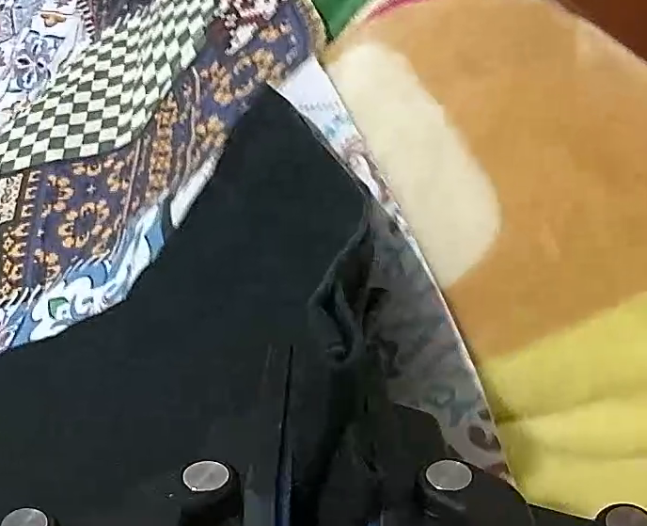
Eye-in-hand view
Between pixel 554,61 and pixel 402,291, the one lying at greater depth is pixel 554,61.
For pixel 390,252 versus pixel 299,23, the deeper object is pixel 299,23.
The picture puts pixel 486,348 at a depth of 14.3 cm.
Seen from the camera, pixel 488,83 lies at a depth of 19.4 cm.
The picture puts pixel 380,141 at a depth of 19.4 cm.
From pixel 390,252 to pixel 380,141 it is 4.6 cm.
